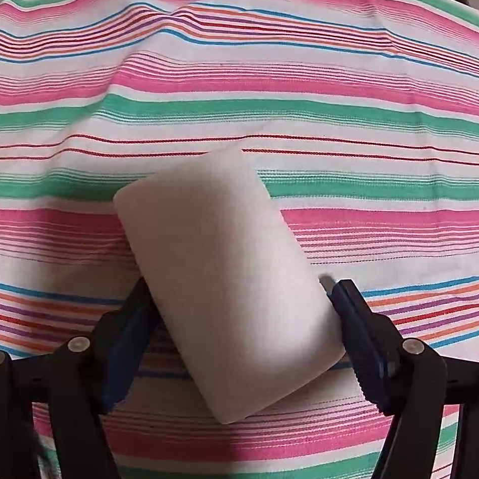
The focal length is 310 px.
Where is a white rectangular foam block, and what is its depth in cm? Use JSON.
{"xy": [250, 319], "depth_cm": 9.1}
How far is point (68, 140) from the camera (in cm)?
12.7
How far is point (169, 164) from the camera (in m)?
0.129
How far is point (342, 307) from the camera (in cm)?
9.6
